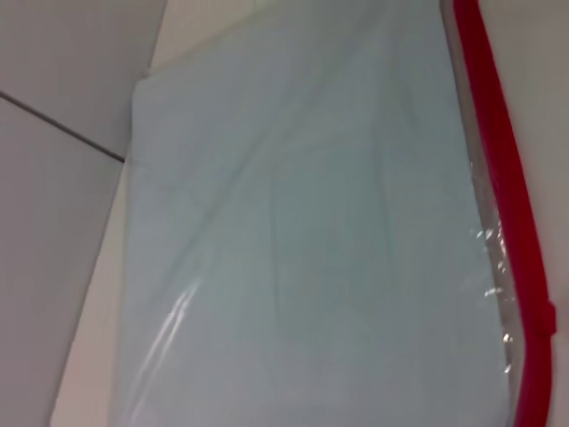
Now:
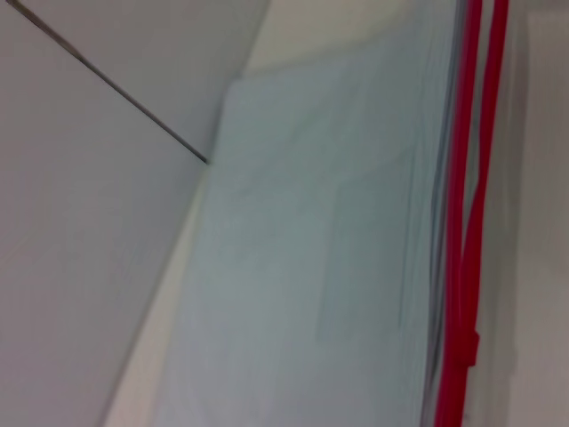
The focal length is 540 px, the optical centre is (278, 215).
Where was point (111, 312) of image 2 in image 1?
[40, 335]
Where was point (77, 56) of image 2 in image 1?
out of view
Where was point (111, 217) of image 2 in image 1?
[23, 236]
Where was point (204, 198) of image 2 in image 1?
[126, 202]
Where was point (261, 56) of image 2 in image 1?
[168, 44]
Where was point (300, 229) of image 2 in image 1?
[222, 223]
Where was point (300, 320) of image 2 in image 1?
[231, 318]
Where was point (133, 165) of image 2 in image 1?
[40, 178]
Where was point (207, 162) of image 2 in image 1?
[124, 161]
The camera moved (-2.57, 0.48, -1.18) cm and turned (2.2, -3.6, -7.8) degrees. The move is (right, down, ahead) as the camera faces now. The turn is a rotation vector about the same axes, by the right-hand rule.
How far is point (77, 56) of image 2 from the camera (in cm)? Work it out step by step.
In image 1: out of view, so can't triangulate
Depth: about 31.8 cm
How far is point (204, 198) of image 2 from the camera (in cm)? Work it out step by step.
In image 1: (126, 202)
Lens distortion: small
With the camera's turn undone = (126, 202) rotated by (-2.2, 3.6, 7.8) degrees = (164, 205)
Disparity in x = 164 - 204 = -40 px
Pixels from centre = 164 - 278 = -114 px
Depth = (focal length * move right - pixels from centre * move ahead) / disparity = (540 * (-2.57) - (-114) * (-1.18)) / (-40) = (-1387.8 - 134.52) / (-40) = -1522.32 / (-40) = 38.1 cm
